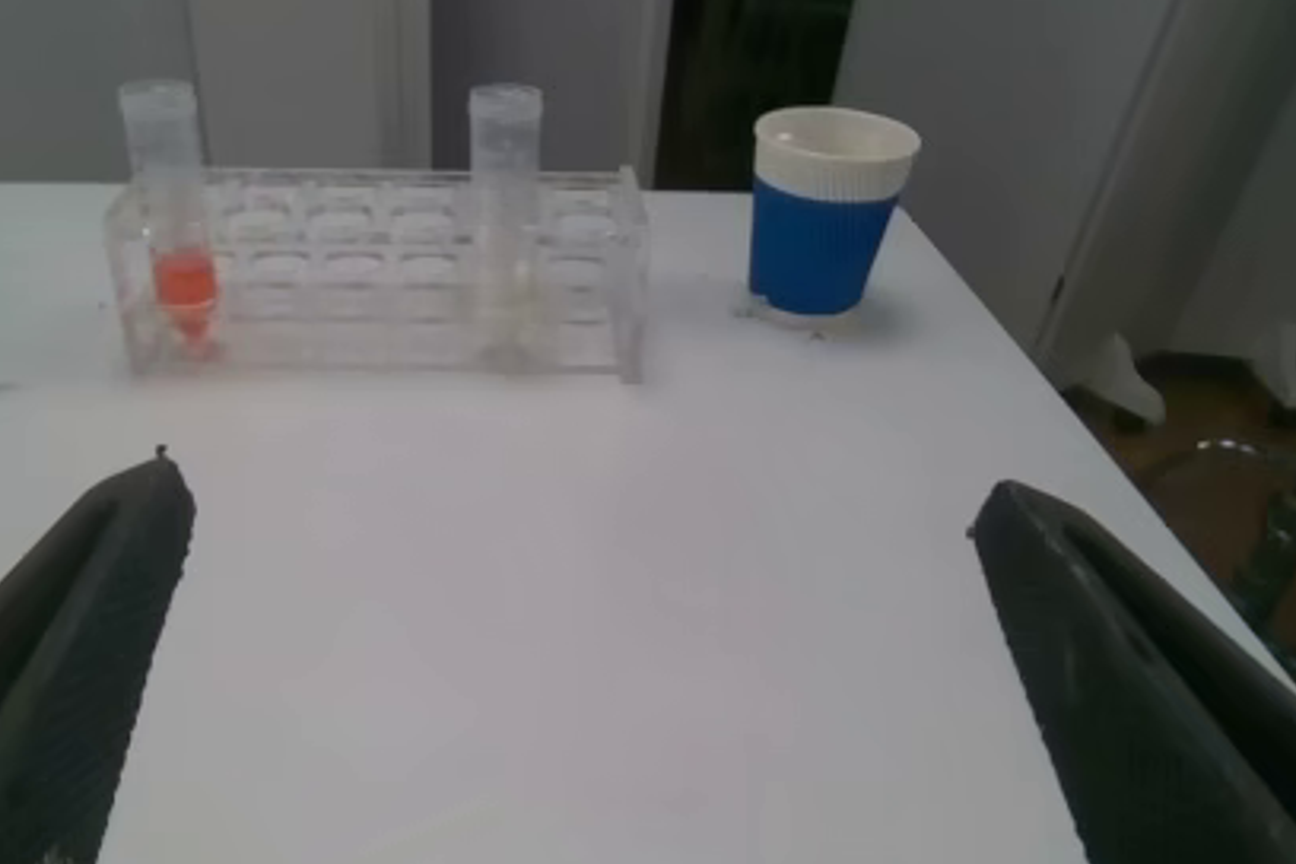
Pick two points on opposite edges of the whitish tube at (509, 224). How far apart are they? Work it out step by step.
Actual span ≈ 12.5 cm
Endpoints: (505, 83), (514, 369)
Span in the image = sqrt((514 - 505)^2 + (369 - 83)^2) = 286 px
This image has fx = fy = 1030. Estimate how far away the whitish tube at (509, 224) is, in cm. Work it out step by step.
Depth = focal length * actual span / span in the image = 1030 * 12.5 / 286 = 45.0 cm
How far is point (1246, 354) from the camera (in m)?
1.85
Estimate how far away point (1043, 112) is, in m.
1.44
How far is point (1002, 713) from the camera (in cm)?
32.8
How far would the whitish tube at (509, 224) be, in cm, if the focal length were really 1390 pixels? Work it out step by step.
Depth = focal length * actual span / span in the image = 1390 * 12.5 / 286 = 60.8 cm
